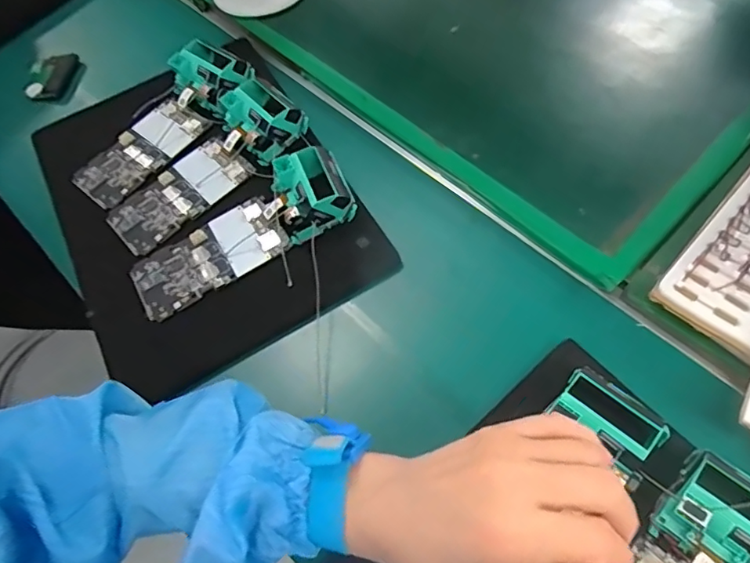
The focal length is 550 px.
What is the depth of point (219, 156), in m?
0.491
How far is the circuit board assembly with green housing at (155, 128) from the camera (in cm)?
53.3
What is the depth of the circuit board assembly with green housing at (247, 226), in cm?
47.0
